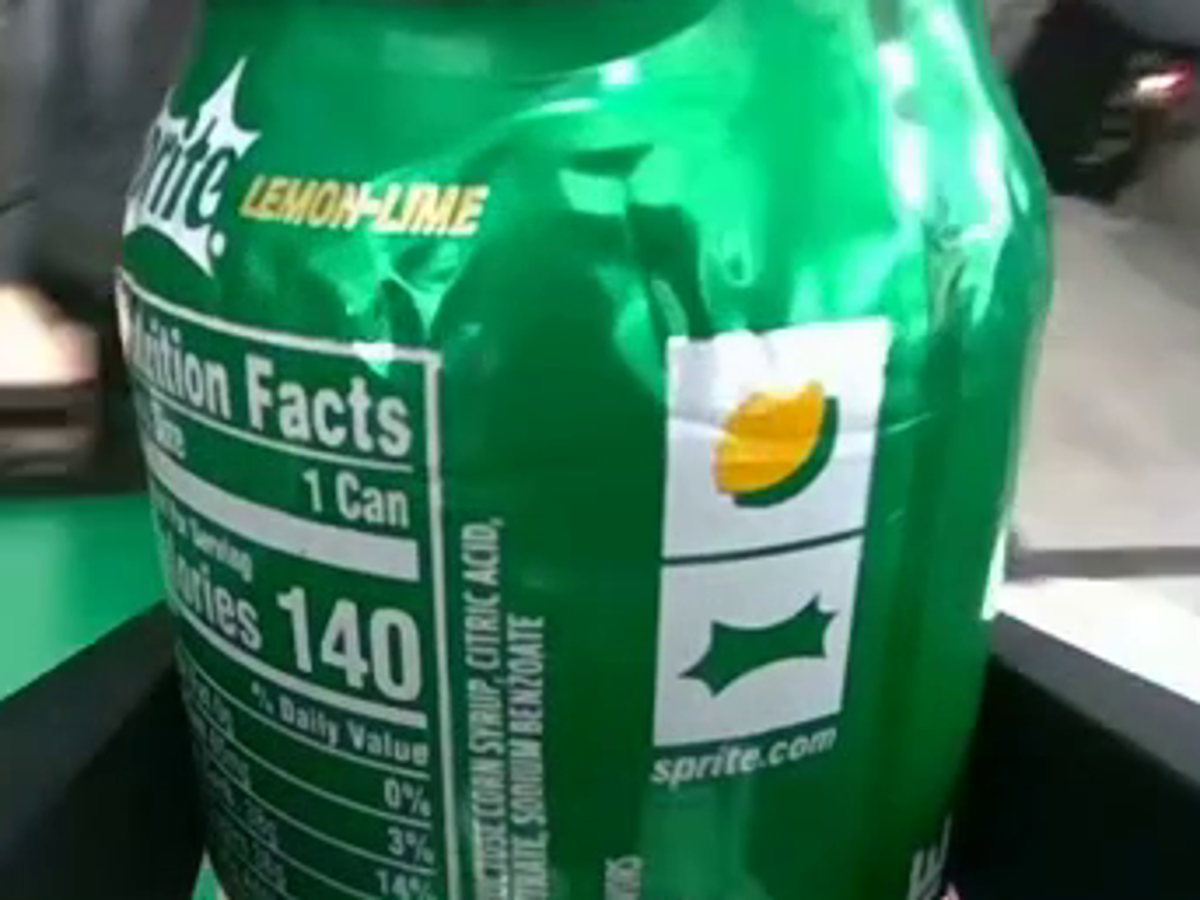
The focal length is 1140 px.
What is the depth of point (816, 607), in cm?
6.5
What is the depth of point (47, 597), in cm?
53.9
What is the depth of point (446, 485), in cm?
6.0
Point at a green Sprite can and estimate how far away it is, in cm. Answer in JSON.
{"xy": [589, 464], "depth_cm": 5.9}
